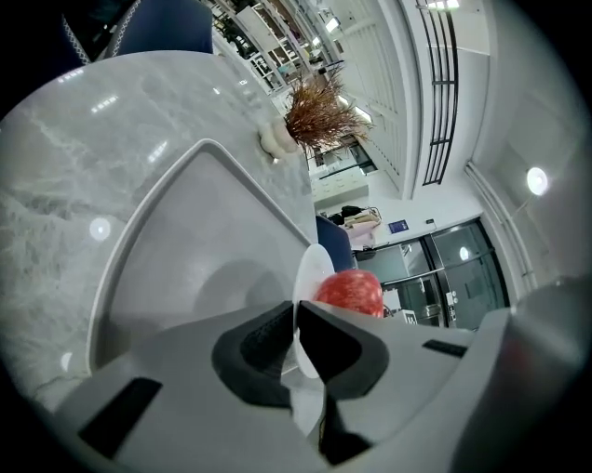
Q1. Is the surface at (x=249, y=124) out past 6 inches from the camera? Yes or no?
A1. yes

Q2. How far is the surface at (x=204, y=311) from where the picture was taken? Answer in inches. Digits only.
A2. 4.0

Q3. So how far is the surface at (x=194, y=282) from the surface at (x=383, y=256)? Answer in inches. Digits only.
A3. 150.9

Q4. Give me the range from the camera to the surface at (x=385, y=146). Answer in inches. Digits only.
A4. 117.3

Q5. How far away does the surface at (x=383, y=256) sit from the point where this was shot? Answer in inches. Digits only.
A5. 124.8

